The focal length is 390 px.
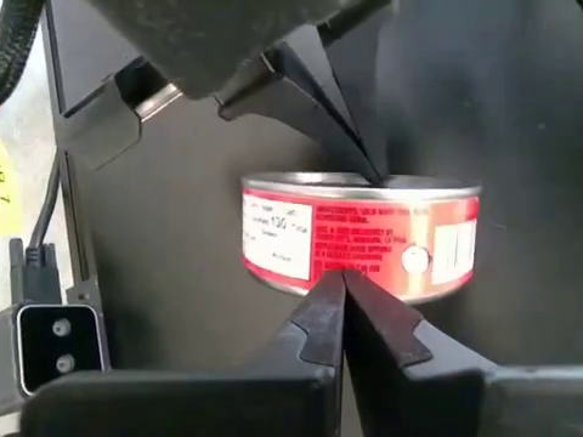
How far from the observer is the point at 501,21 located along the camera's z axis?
0.636 ft

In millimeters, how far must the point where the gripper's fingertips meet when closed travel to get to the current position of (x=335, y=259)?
24

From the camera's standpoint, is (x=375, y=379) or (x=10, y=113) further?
(x=10, y=113)

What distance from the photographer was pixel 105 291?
0.783 ft

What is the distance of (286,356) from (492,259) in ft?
0.469

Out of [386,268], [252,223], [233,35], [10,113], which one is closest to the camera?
[233,35]

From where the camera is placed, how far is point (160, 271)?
229mm

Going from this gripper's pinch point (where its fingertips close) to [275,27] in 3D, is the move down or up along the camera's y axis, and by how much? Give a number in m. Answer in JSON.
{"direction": "up", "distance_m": 0.056}

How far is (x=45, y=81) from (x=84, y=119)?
0.663 ft

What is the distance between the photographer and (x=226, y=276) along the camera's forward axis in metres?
0.214

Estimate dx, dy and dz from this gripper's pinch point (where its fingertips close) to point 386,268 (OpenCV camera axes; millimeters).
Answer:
(16, -2, 22)

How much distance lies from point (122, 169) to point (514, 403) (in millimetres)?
262

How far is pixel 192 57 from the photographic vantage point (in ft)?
0.261

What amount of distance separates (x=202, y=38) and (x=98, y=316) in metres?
0.193

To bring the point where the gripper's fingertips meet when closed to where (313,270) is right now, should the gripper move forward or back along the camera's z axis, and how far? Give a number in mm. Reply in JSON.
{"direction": "forward", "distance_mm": 26}

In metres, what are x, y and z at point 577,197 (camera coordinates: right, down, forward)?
(0.126, -0.009, 0.166)

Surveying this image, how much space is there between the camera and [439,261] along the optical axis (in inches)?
5.31

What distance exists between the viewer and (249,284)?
0.208 m

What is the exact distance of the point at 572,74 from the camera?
17.7 centimetres

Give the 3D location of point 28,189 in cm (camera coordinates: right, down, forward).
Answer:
(-18.2, -2.0, 27.9)

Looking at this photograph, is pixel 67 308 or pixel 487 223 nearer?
pixel 487 223

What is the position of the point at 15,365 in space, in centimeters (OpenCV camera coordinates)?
(-12.2, 6.5, 17.8)

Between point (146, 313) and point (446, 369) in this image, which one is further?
point (146, 313)

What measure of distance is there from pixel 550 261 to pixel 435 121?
0.275 ft

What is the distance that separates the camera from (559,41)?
0.182m

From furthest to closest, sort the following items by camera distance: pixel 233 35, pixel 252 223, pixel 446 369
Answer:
1. pixel 252 223
2. pixel 233 35
3. pixel 446 369
